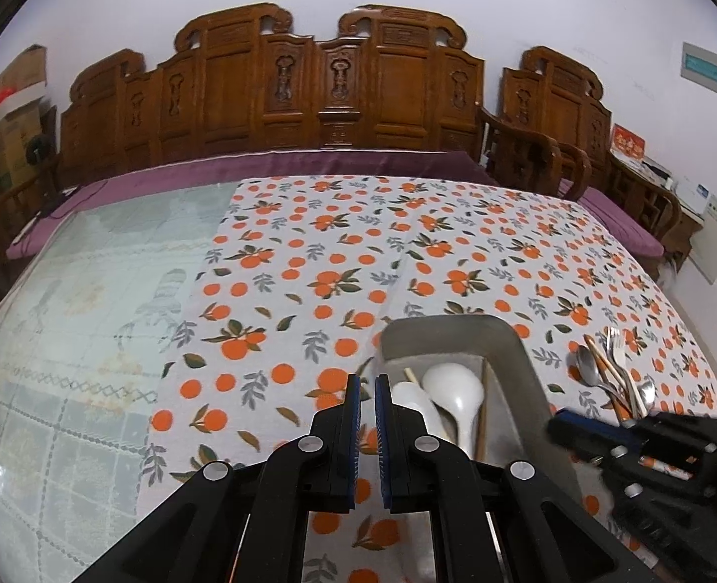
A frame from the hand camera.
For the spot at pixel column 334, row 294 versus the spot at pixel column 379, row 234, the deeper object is the spot at pixel column 379, row 234.
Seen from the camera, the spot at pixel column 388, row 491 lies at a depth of 0.066 meters.
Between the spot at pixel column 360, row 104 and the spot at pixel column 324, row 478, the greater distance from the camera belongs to the spot at pixel column 360, row 104.
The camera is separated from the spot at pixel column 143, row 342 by 0.277 meters.
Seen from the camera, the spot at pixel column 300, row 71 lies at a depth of 0.972 meters.
